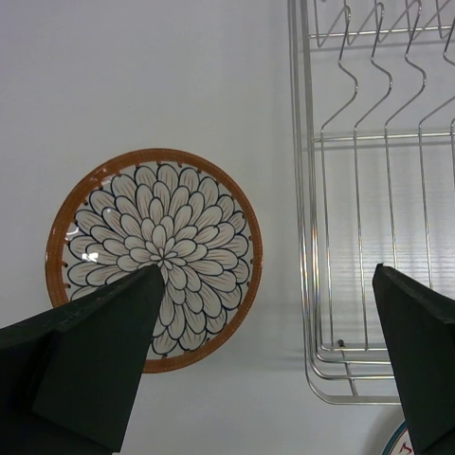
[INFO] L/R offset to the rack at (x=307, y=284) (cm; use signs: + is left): -3.2
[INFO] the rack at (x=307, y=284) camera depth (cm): 35.7
